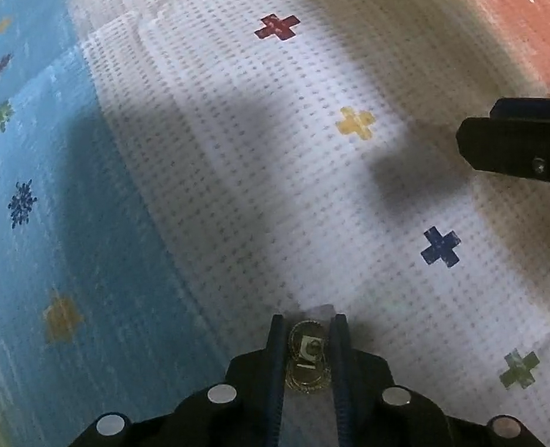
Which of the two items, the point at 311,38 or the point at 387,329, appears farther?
the point at 311,38

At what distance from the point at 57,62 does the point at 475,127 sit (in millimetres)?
198

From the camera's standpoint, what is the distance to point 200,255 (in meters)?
0.126

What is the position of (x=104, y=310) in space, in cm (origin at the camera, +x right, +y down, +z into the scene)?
(-6.6, 3.2, 12.5)

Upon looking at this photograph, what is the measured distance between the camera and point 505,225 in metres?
0.119

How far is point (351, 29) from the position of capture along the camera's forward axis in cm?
14.3

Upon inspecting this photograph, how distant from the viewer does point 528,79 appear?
0.137 metres

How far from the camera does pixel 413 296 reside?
11.6 cm

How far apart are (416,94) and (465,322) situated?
93 mm

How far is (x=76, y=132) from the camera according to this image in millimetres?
142

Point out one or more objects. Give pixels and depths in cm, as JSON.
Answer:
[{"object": "striped cloth", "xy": [184, 147], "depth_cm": 13.4}, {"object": "small gold earrings", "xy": [305, 363], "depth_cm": 11.4}]

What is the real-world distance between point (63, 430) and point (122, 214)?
0.311ft

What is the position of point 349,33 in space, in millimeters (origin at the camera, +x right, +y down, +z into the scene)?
(31, -85, 142)

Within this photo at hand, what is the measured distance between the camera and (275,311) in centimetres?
11.9

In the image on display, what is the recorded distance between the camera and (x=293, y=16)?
0.478 feet

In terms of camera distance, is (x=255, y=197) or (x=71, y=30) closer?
(x=255, y=197)

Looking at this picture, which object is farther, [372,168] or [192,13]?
[192,13]

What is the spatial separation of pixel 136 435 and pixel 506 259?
13.3cm
